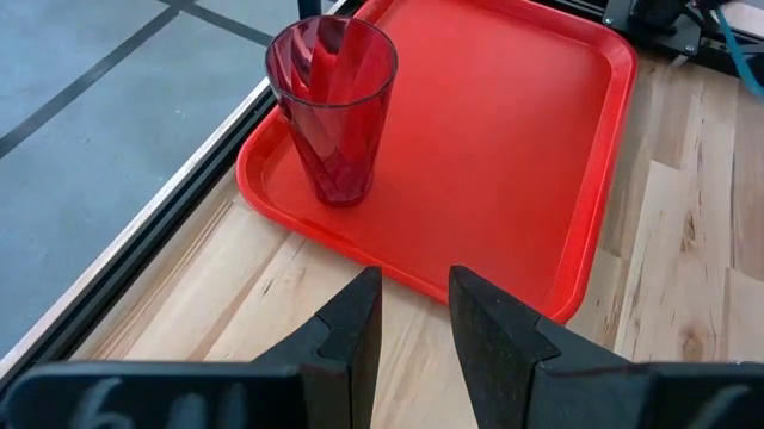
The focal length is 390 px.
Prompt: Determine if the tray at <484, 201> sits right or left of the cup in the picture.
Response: right

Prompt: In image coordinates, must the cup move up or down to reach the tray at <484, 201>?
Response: down

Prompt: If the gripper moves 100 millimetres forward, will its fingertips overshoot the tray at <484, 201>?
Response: no

